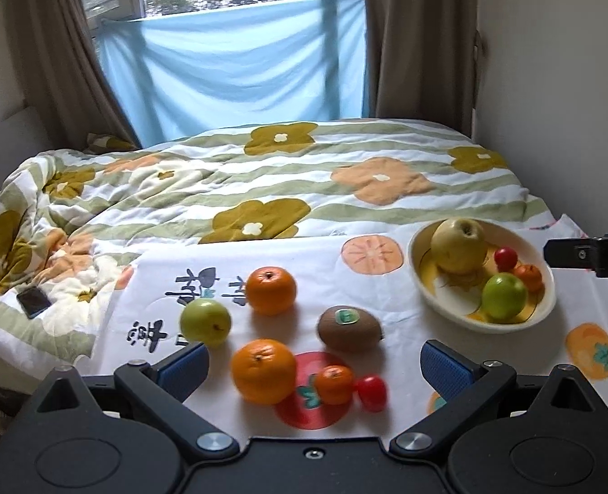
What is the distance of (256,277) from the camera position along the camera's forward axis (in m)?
0.359

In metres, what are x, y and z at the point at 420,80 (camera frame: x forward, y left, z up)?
(1.346, -0.525, 0.772)

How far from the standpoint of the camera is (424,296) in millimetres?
337

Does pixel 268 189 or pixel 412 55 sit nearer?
pixel 268 189

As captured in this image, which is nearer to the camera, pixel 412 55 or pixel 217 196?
pixel 217 196

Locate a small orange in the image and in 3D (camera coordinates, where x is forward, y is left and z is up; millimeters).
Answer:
(529,277), at (339, -271, -32)

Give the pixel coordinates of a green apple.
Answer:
(206,321)

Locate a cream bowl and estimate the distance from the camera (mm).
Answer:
(542,312), 299 mm

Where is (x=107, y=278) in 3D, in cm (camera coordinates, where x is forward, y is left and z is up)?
(72.6, 48.3, -7.0)

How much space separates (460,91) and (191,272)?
4.851 feet

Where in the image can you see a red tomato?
(372, 392)

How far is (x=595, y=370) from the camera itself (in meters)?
0.257

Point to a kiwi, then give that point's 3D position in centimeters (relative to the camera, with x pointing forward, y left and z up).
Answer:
(350,329), at (30.8, -4.3, -7.7)

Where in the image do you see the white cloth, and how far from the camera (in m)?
[402, 316], 0.354 m

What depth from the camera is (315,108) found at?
1584 millimetres

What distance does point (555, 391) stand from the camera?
0.067 meters

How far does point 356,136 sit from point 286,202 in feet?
1.575

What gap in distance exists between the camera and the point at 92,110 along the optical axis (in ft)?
4.477

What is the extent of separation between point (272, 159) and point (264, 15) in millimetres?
802

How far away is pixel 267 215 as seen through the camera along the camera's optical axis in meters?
0.846

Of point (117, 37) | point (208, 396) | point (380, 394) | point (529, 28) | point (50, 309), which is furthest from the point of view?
point (117, 37)

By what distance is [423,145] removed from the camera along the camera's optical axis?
1.127 metres

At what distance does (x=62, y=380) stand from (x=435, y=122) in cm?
169.4
